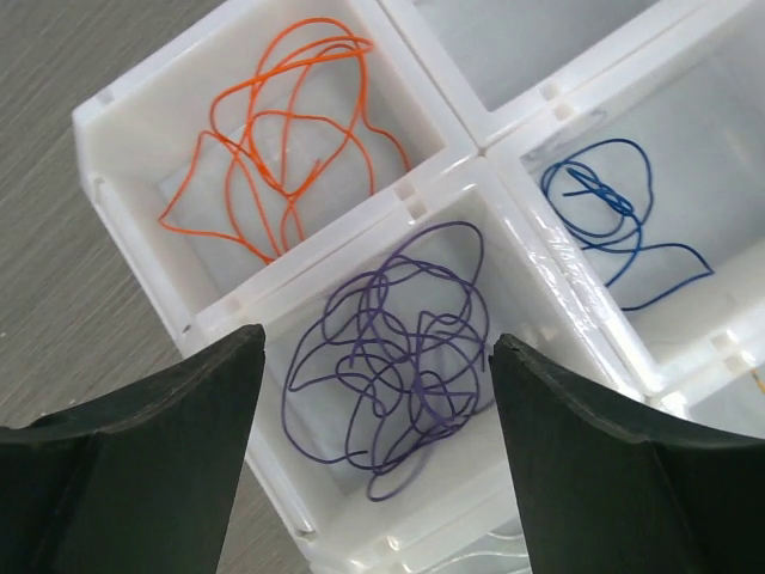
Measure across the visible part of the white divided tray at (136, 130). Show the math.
Real span ~ 12.0 cm
Opposite edges: (179, 36), (332, 251)
Span in pixels = sqrt((332 - 179)**2 + (251 - 36)**2) = 264 px
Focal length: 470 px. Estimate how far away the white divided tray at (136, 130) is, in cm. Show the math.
Distance from the camera = focal length * real span / span in pixels = 470 * 12.0 / 264 = 21.4 cm
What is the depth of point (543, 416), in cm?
10.4
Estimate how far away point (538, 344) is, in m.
0.238
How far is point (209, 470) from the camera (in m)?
0.108
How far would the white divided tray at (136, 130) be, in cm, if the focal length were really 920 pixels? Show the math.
Distance from the camera = focal length * real span / span in pixels = 920 * 12.0 / 264 = 41.8 cm
